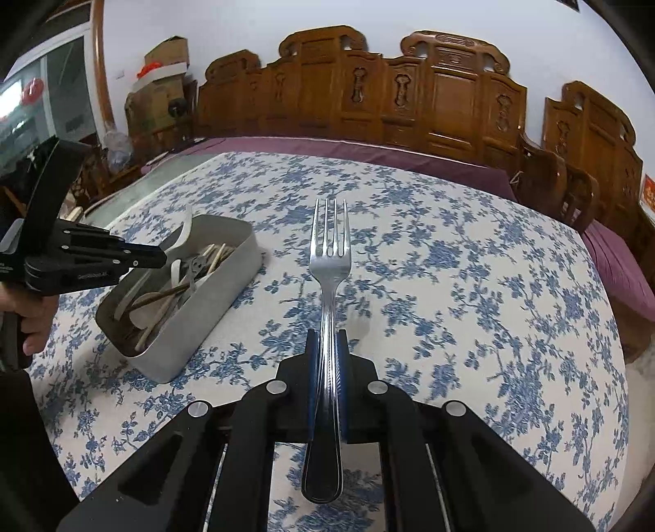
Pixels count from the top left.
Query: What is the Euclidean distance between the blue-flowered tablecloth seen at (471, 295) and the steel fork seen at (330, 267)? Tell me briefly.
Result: roughly 203 millimeters
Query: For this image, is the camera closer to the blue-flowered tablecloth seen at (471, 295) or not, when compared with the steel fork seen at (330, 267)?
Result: No.
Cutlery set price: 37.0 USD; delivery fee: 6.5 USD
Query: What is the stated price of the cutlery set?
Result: 37.0 USD
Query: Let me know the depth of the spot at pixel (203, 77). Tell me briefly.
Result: About 1313 millimeters.
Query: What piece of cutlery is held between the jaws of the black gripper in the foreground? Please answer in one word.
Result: Fork
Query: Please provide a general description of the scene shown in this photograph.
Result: A table with a patterned covering stands in a room furnished with carved wooden seating and purple cushions. A black gripper holds a metal fork upright in the foreground, and a grey container of assorted utensils rests on the table. Part of a person's hand is visible at the left edge, near another black device.
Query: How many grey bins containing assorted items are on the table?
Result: There is one grey bin on the table.
